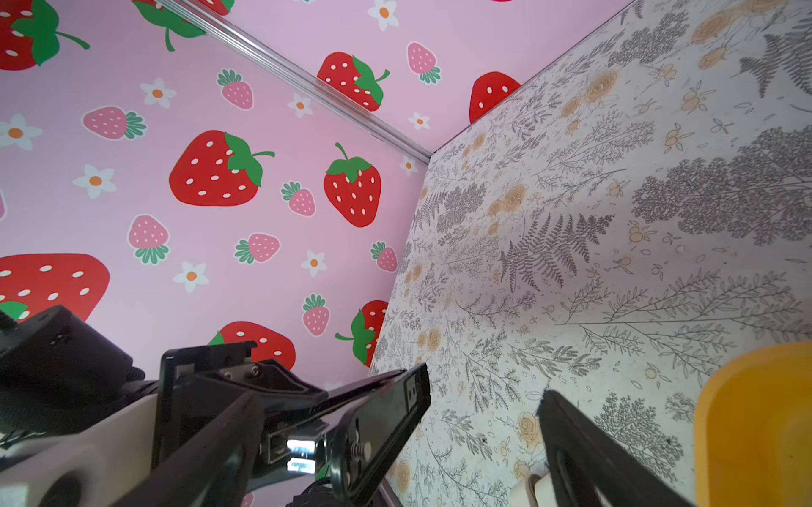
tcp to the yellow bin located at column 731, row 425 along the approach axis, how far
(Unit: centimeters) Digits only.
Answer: 3.4
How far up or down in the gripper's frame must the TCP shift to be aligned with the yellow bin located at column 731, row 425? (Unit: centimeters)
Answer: 6.5 down
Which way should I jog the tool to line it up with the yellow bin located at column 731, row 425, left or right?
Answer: right
